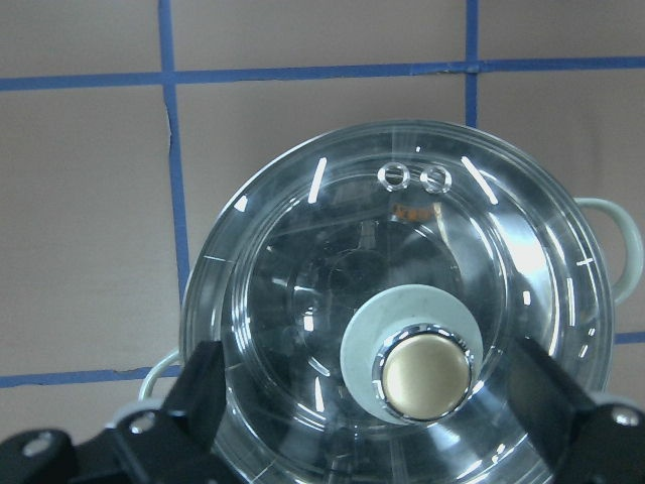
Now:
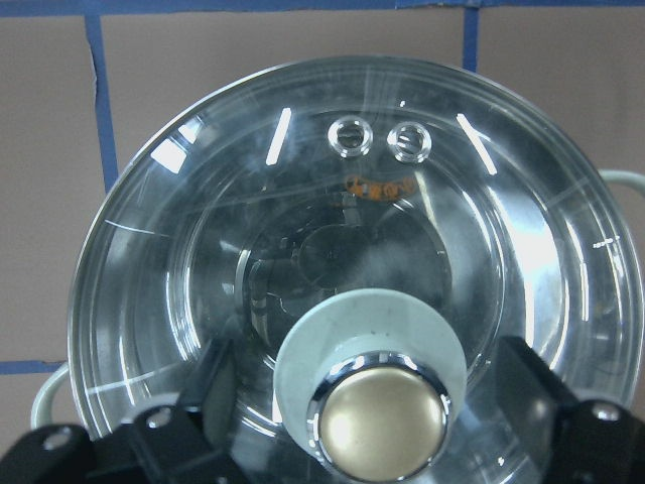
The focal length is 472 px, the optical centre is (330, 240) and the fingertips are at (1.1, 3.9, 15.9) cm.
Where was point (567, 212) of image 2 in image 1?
[555, 234]
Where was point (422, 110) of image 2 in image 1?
[440, 156]
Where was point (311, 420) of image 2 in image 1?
[375, 380]
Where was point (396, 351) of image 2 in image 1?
[432, 323]
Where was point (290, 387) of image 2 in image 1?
[354, 359]
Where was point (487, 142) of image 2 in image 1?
[489, 179]
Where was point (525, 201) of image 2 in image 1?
[521, 224]
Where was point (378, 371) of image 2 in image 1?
[420, 337]
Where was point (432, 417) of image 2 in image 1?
[461, 369]
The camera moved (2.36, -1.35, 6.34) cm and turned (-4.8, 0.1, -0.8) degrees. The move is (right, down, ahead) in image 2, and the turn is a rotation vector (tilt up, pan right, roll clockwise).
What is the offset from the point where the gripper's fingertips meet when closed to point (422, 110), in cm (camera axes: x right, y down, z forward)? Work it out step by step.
Match in image 1: (440, 156)
Lens distortion: small
With the camera's turn undone = (440, 156) rotated by (4.8, -0.1, 0.8) degrees = (443, 116)
Parallax in x = 443 − 422 = 21 px
Pixels from centre = 443 − 330 = 113 px
Depth = (focal length × move right − pixels from centre × move ahead) / parallax = (472 × 2.36 − 113 × 6.34) / 21 = (1113.92 − 716.42) / 21 = 397.5 / 21 = 18.9 cm
Right of the camera = (x − centre x) × depth / focal length = (422 − 330) × 18.9 / 472 = 3.7 cm
Down from the camera = (y − centre y) × depth / focal length = (110 − 240) × 18.9 / 472 = -5.2 cm
Offset = (right, down, depth) − fingertips = (3.7, -5.2, 18.9) − (1.1, 3.9, 15.9) = (2.6, -9.1, 3.0) cm
Between the fingers? no
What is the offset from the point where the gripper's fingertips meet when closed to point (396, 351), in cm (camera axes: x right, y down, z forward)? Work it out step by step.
Match in image 1: (432, 323)
Lens distortion: small
With the camera's turn undone = (432, 323) rotated by (4.8, -0.1, 0.8) degrees = (429, 284)
Parallax in y = 284 − 351 = -67 px
Pixels from centre = 284 − 240 = 44 px
Depth = (focal length × move down − pixels from centre × move ahead) / parallax = (472 × (-1.35) − 44 × 6.34) / (-67) = (-637.2 − 278.96) / (-67) = -916.16 / (-67) = 13.7 cm
Right of the camera = (x − centre x) × depth / focal length = (396 − 330) × 13.7 / 472 = 1.9 cm
Down from the camera = (y − centre y) × depth / focal length = (351 − 240) × 13.7 / 472 = 3.2 cm
Offset = (right, down, depth) − fingertips = (1.9, 3.2, 13.7) − (1.1, 3.9, 15.9) = (0.8, -0.7, -2.2) cm
Between the fingers? maybe
